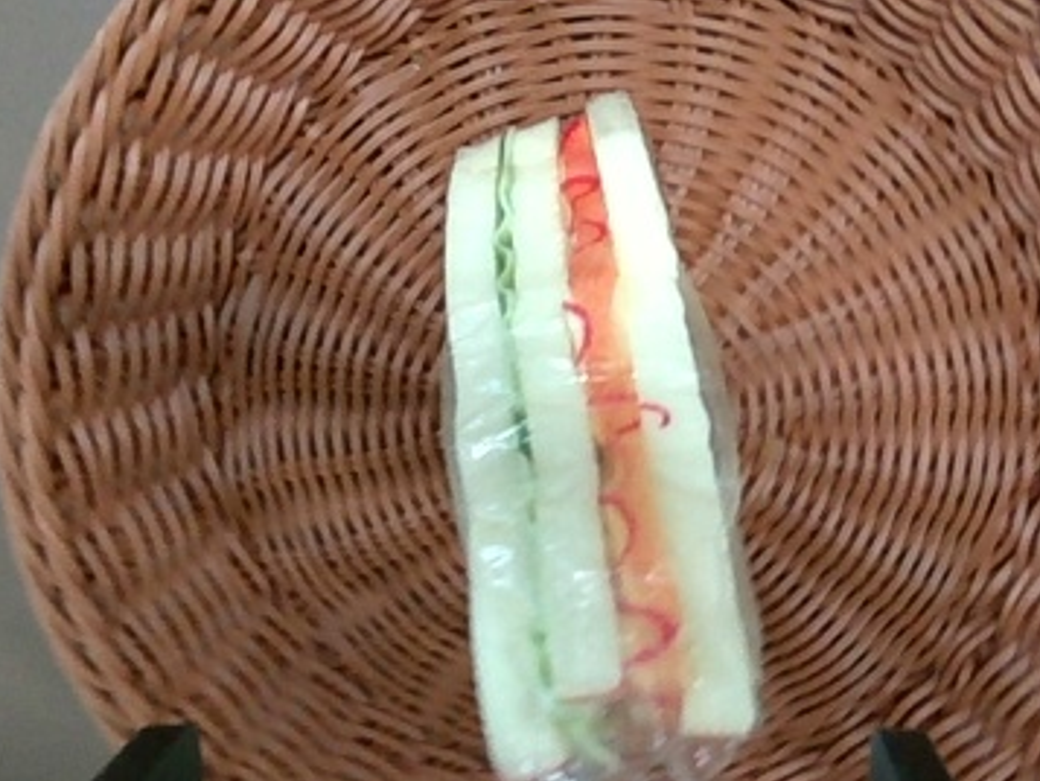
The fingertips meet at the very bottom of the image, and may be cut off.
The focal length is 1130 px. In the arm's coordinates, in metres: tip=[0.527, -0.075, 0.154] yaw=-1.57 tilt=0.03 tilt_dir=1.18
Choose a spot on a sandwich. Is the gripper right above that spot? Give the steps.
Sandwich: at (581, 453)
Where the gripper would land: (562, 662)
Offset right in the picture ≈ 0.003 m
Offset up in the picture ≈ 0.032 m
Picture right, in the arm's axes = (cos(yaw), sin(yaw)) = (cos(-1.57), sin(-1.57)) = (0.001, -1.000)
Picture up, in the arm's axes = (-sin(yaw), cos(yaw)) = (1.000, 0.001)
Move = offset right × picture right + offset up × picture up = 0.003 × (0.001, -1.000) + 0.032 × (1.000, 0.001) = (0.032, -0.003) m
Goal = tip + move = (0.527, -0.075) + (0.032, -0.003) = (0.559, -0.078) m
Distance to move = √(0.032² + (-0.003)²) = 0.032 m
Lined up (within 0.02 m)? 0.032 ≥ 0.02, so no
